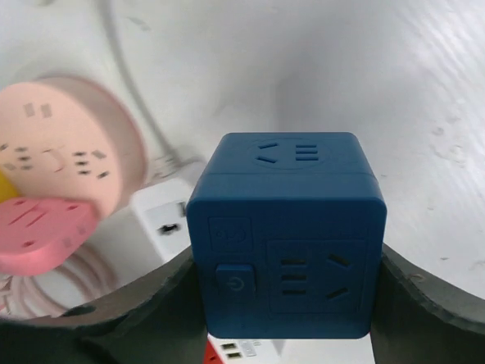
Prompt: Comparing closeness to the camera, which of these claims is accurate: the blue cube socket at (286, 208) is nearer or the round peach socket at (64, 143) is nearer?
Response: The blue cube socket is nearer

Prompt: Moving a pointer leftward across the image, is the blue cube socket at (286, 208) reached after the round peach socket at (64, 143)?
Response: No

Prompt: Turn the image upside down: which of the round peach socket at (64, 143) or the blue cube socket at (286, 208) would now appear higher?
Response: The blue cube socket

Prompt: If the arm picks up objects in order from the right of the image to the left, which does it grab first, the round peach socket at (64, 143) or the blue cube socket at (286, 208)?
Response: The blue cube socket

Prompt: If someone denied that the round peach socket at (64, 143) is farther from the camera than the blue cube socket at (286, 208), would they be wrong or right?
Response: Wrong

